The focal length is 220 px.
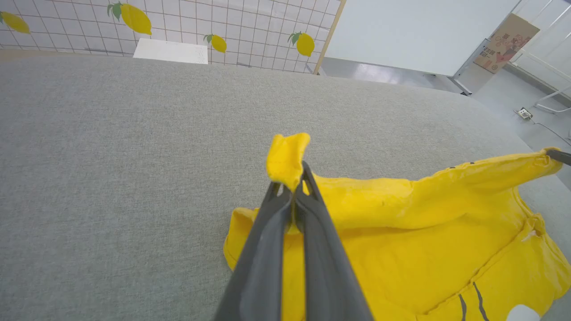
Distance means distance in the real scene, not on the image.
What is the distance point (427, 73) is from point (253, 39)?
1253 mm

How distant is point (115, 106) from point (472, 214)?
0.469 m

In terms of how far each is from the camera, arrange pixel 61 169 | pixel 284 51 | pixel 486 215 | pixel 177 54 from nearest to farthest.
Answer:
pixel 61 169, pixel 486 215, pixel 177 54, pixel 284 51

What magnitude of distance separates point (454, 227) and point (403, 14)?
1181 millimetres

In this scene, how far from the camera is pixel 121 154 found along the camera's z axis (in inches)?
8.38

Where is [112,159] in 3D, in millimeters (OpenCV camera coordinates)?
(-168, 7, 208)

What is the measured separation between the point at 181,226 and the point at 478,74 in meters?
2.991

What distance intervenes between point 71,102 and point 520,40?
3.251 m

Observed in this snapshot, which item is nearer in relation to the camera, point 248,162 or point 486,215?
point 248,162

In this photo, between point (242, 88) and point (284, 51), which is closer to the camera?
point (242, 88)

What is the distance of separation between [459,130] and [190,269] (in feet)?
1.710

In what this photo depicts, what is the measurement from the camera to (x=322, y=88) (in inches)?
15.44

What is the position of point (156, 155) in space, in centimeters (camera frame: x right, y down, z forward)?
(-13.2, 0.3, 22.1)

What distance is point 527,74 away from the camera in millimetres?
2447

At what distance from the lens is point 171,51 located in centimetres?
72.1

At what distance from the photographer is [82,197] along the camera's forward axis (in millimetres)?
182

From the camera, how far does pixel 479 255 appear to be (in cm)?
25.5

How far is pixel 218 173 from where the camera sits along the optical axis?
8.86 inches

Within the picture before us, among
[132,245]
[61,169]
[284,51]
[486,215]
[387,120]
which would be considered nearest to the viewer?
[132,245]

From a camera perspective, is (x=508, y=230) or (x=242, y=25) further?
(x=242, y=25)

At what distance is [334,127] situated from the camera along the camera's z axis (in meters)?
0.321

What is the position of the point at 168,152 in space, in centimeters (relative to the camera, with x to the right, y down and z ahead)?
(-12.1, 0.0, 22.7)

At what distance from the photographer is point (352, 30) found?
107.1cm
